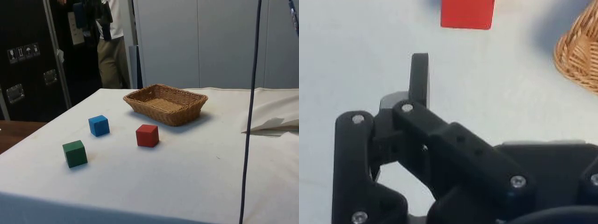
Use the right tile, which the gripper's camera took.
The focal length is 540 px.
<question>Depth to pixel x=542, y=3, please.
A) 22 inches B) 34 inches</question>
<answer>A</answer>
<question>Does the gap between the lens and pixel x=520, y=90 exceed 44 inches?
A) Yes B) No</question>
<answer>B</answer>
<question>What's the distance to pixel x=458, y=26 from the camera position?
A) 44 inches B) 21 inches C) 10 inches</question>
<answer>B</answer>
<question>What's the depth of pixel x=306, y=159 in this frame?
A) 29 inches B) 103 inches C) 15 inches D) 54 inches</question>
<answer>A</answer>
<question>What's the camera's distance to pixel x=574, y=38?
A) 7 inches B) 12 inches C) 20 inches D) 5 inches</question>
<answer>C</answer>
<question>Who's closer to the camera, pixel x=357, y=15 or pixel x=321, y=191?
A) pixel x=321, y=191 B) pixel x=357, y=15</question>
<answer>B</answer>
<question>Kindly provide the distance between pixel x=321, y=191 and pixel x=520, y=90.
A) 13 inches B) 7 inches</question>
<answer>A</answer>
